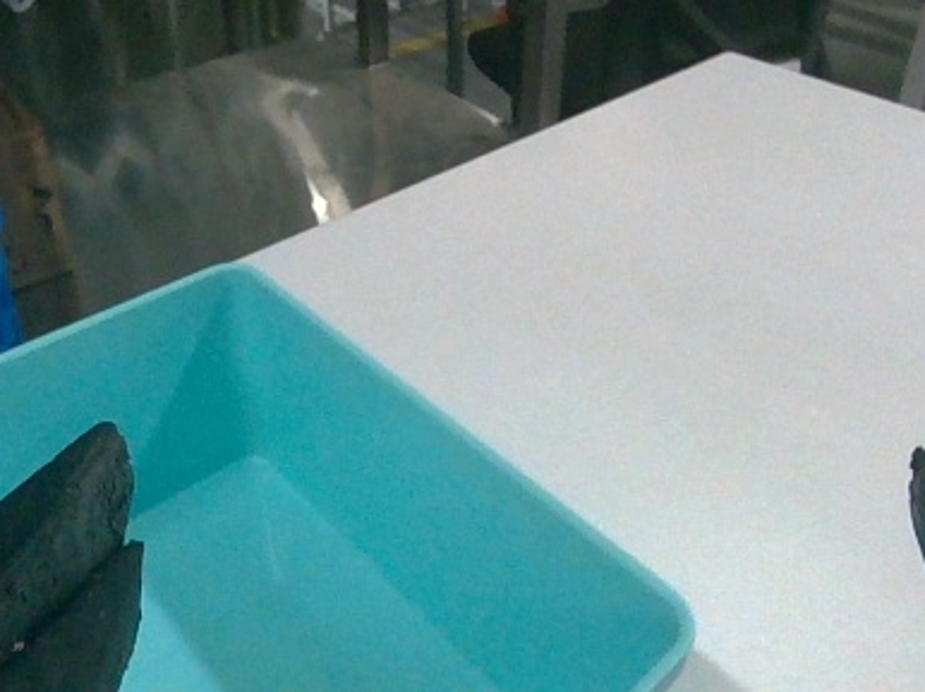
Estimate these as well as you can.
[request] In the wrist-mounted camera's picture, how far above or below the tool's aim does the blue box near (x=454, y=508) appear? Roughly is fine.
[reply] Down: 18 cm.
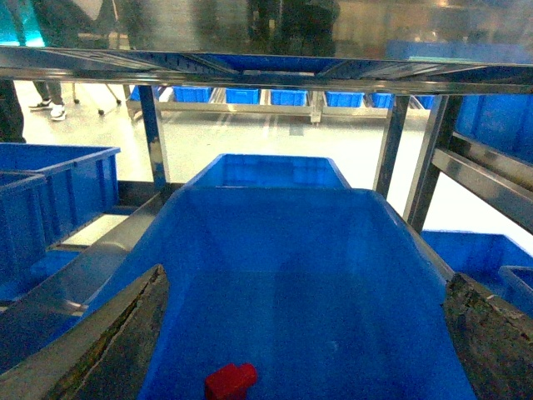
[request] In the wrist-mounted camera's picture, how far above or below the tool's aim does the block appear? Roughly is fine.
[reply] Down: 29 cm.
